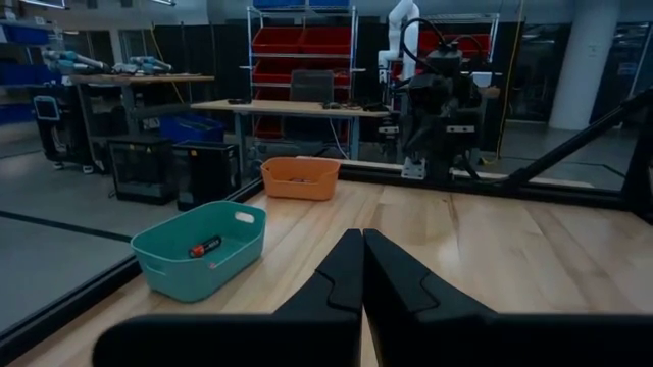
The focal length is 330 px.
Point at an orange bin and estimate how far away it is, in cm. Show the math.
Location: (307, 171)
Edges: (262, 177), (336, 180)
Span in the image = sqrt((336 - 262)**2 + (180 - 177)**2) = 74 px
Real span ~ 14.7 cm
Distance = focal length * real span / span in the image = 330 * 14.7 / 74 = 65.6 cm
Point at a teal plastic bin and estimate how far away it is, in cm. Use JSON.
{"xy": [187, 278], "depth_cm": 34.9}
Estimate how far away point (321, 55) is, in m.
3.61
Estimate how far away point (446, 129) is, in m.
0.55
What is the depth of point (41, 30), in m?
3.87
